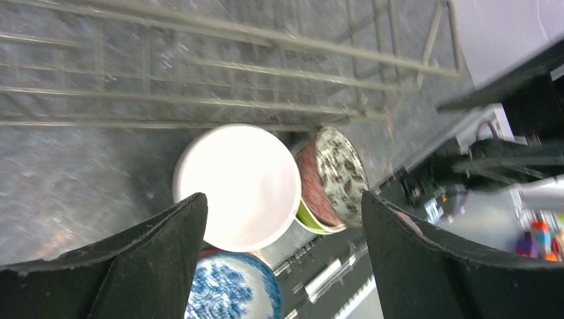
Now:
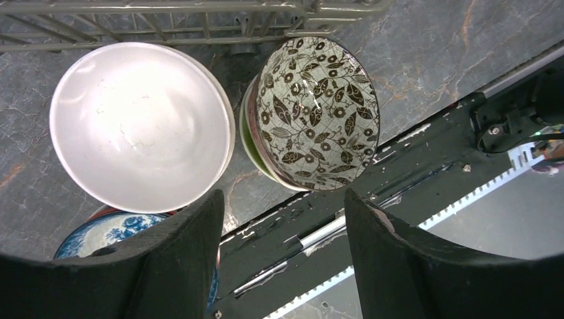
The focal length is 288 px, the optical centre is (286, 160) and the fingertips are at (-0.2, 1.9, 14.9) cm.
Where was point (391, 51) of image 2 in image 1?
[353, 141]
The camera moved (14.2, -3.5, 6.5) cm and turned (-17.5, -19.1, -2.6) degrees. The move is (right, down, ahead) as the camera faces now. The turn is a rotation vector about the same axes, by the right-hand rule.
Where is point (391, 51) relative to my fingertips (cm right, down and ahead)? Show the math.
Match in image 1: (353, 141)
Lens distortion: small
With the camera's turn undone = (353, 141) rotated by (17.5, 19.1, 2.6) degrees = (482, 43)
Disparity in x = 482 - 391 = 91 px
Pixels from centre = 482 - 286 = 196 px
Depth = (focal length × move right - pixels from centre × move ahead) / disparity = (288 × 14.2 - 196 × 6.5) / 91 = (4089.6 - 1274) / 91 = 2815.6 / 91 = 30.9 cm
Right of the camera = (x - centre x) × depth / focal length = (391 - 286) × 30.9 / 288 = 11.3 cm
Down from the camera = (y - centre y) × depth / focal length = (51 - 160) × 30.9 / 288 = -11.7 cm
Offset = (right, down, depth) - fingertips = (11.3, -11.7, 30.9) - (-0.2, 1.9, 14.9) = (11.5, -13.6, 16.0) cm
Between the fingers? no
